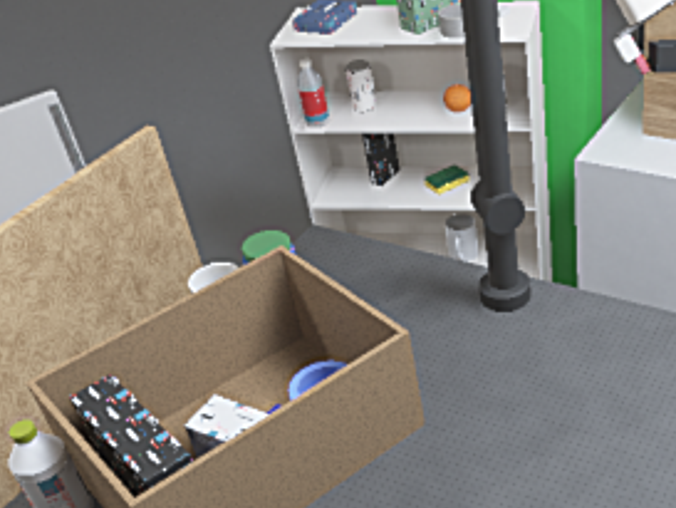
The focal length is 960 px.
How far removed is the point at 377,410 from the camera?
1.26m

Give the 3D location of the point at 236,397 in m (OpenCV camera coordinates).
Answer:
(-0.150, 0.216, 1.452)

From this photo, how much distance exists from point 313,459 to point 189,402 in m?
0.30

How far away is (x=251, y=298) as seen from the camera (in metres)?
1.45

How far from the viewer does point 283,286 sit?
1.48 m

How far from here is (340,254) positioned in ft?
5.64

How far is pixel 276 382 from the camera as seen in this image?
1.46 metres

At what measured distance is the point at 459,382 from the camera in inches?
54.82

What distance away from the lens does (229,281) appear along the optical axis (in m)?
1.42

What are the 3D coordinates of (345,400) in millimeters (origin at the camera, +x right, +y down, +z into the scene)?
(9, 186, 1219)

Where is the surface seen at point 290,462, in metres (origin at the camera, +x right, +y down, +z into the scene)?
(-0.059, 0.261, 1.203)

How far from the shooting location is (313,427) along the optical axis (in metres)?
1.20

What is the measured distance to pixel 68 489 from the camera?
1.28 m
